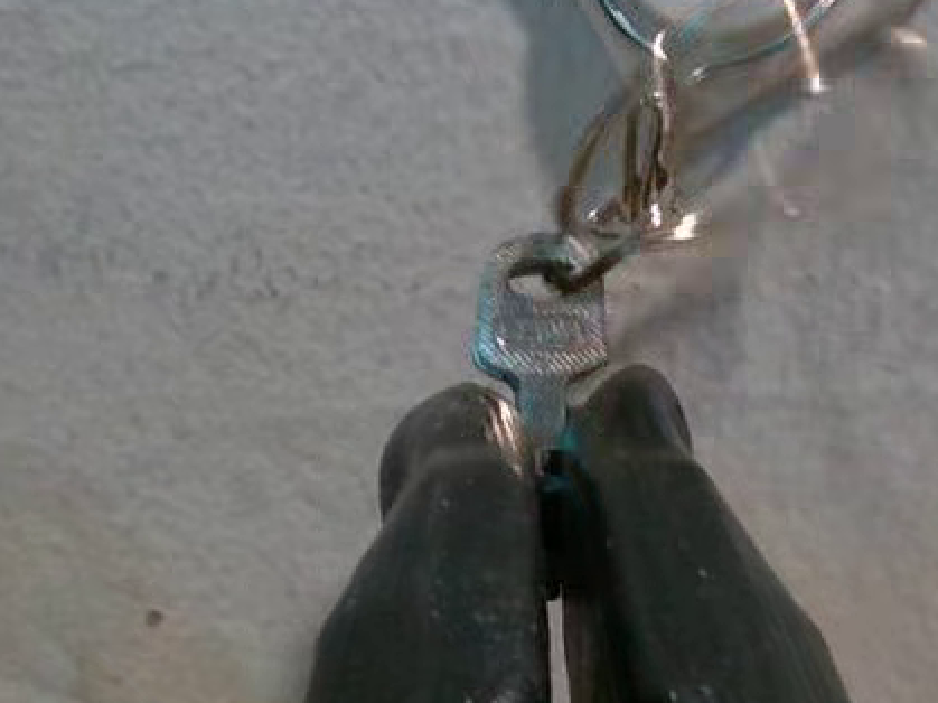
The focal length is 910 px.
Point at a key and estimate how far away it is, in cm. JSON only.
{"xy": [542, 334], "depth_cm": 11.8}
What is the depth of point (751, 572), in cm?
6.9
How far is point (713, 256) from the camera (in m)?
0.123
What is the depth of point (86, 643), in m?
0.183
